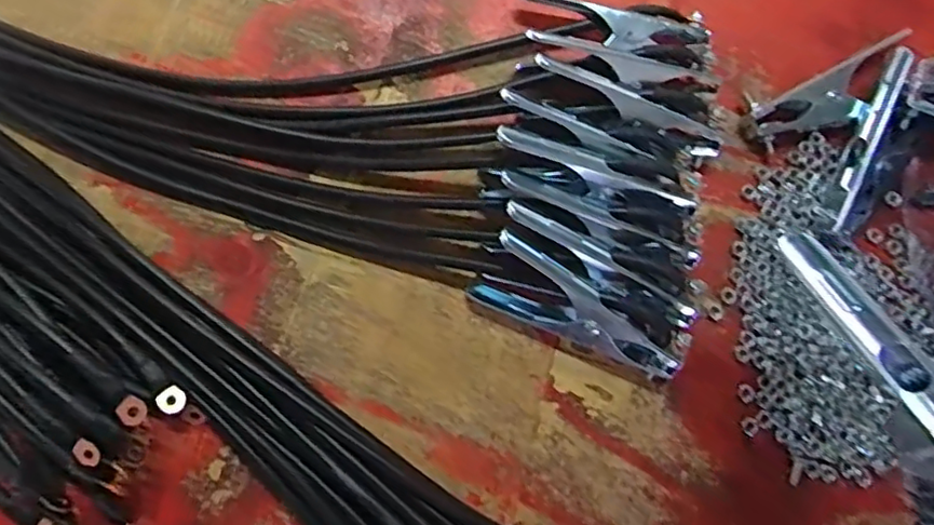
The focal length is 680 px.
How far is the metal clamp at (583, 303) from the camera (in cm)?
43.1
